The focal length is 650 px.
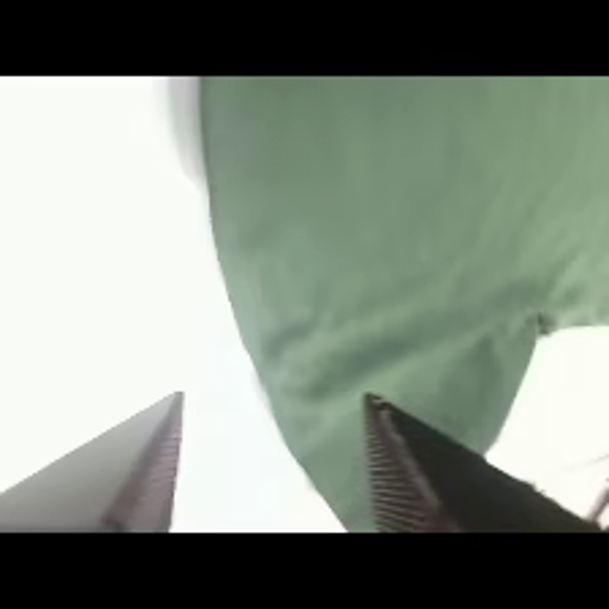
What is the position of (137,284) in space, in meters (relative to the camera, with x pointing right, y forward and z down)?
(-0.050, 0.222, -0.010)

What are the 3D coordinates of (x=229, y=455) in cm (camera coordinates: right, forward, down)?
(-2.5, 29.8, 6.4)

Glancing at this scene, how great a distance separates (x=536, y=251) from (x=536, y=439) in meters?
0.199

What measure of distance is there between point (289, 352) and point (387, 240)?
63mm

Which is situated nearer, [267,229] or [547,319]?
[267,229]

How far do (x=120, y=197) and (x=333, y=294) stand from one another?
10.7cm

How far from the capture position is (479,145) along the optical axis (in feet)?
0.911

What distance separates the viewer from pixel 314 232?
0.251 metres

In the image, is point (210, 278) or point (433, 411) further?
point (433, 411)

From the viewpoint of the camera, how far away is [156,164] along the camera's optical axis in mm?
203

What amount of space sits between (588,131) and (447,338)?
122 mm

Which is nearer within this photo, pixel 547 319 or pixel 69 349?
pixel 69 349

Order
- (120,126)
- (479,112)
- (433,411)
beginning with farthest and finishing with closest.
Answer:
1. (433,411)
2. (479,112)
3. (120,126)

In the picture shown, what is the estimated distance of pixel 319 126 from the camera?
0.227 metres

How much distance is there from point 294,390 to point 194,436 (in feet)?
0.165

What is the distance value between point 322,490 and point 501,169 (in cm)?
18.9

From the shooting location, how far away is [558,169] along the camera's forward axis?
319 mm

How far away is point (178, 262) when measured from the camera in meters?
0.226

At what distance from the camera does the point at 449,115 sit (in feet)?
0.850

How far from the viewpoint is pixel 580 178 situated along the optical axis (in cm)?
33.4

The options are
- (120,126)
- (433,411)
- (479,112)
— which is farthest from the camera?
(433,411)

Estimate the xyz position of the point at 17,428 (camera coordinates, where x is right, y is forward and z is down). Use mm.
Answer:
(-92, 226, 39)

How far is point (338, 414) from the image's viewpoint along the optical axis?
1.071ft
